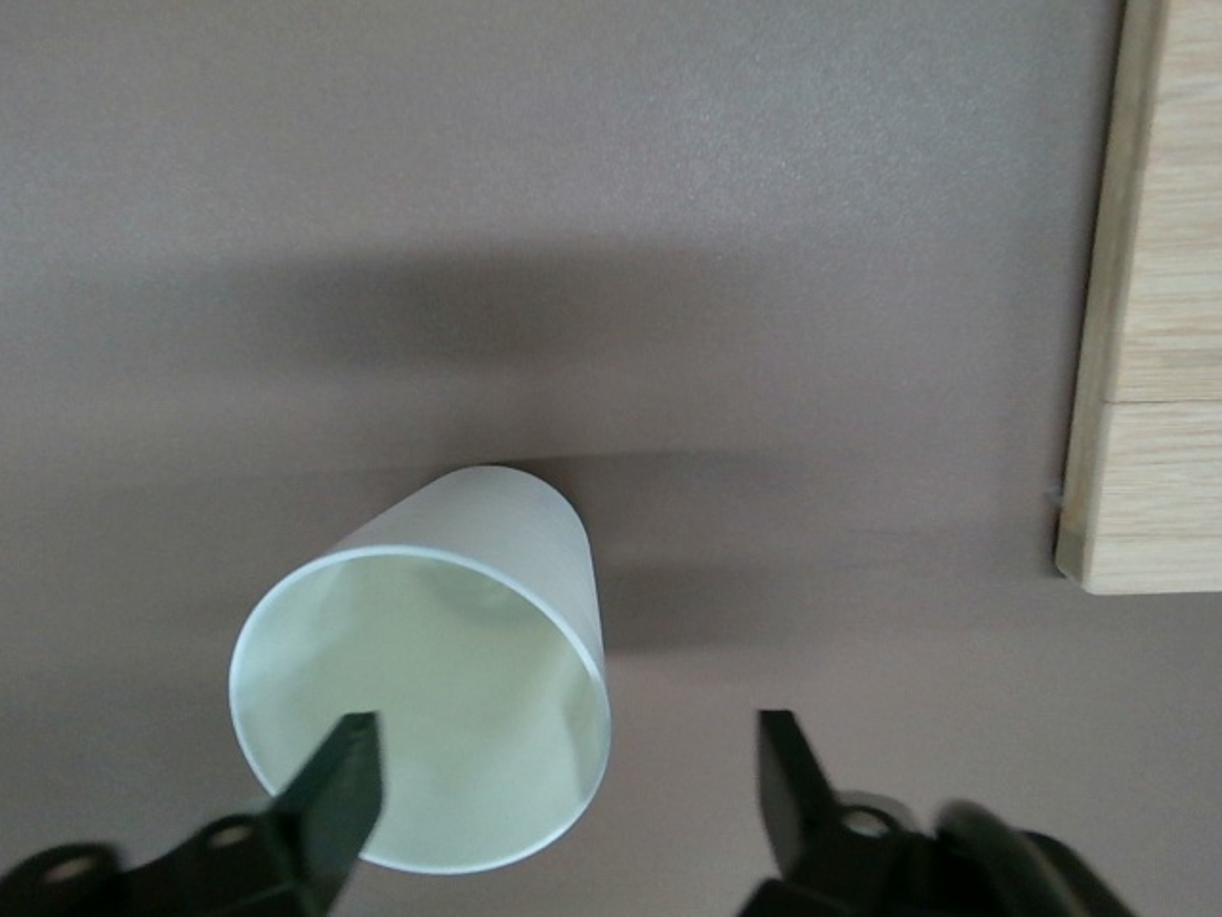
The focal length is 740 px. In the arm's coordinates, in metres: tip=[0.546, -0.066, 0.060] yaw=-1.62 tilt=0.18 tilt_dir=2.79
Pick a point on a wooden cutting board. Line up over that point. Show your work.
Wooden cutting board: at (1142, 476)
Going straight down, the gripper lands at: (566, 730)
Error right in the image ≈ 0.146 m
Error up in the image ≈ 0.044 m
Image right, in the arm's axes = (cos(yaw), sin(yaw)) = (cos(-1.62), sin(-1.62)) = (-0.049, -0.999)
Image up, in the arm's axes = (-sin(yaw), cos(yaw)) = (0.999, -0.049)
Move = error right × image right + error up × image up = 0.146 × (-0.049, -0.999) + 0.044 × (0.999, -0.049) = (0.037, -0.148) m
Goal = tip + move = (0.546, -0.066) + (0.037, -0.148) = (0.583, -0.214) m
Distance to move = √(0.037² + (-0.148)²) = 0.153 m
Lined up before moving (within 0.02 m)? 0.153 ≥ 0.02, so no
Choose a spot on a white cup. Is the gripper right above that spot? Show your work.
White cup: at (447, 619)
Going straight down, the gripper lands at: (566, 730)
Error right in the image ≈ -0.042 m
Error up in the image ≈ -0.003 m
Image right, in the arm's axes = (cos(yaw), sin(yaw)) = (cos(-1.62), sin(-1.62)) = (-0.049, -0.999)
Image up, in the arm's axes = (-sin(yaw), cos(yaw)) = (0.999, -0.049)
Move = error right × image right + error up × image up = -0.042 × (-0.049, -0.999) + (-0.003) × (0.999, -0.049) = (-0.001, 0.042) m
Goal = tip + move = (0.546, -0.066) + (-0.001, 0.042) = (0.545, -0.024) m
Distance to move = √((-0.001)² + 0.042²) = 0.042 m
Lined up (within 0.02 m)? 0.042 ≥ 0.02, so no
